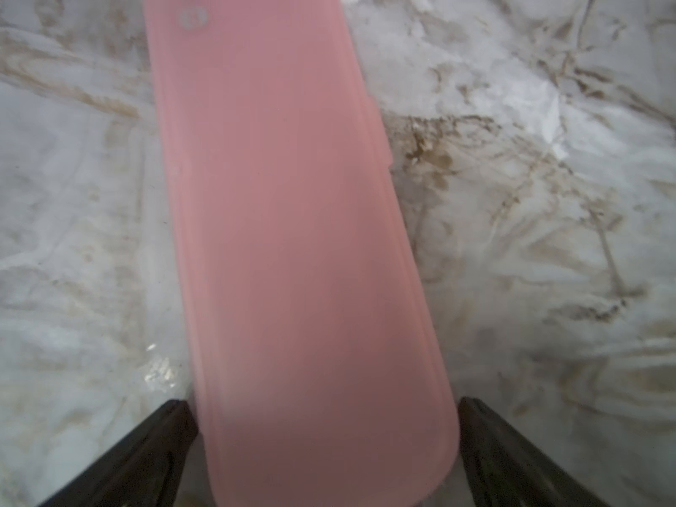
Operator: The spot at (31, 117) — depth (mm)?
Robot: 112 millimetres
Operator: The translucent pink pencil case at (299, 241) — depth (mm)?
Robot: 107 millimetres
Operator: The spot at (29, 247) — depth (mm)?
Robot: 103 millimetres
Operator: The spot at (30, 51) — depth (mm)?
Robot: 118 millimetres
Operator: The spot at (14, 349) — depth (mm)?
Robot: 96 millimetres
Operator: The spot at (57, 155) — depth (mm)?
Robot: 110 millimetres
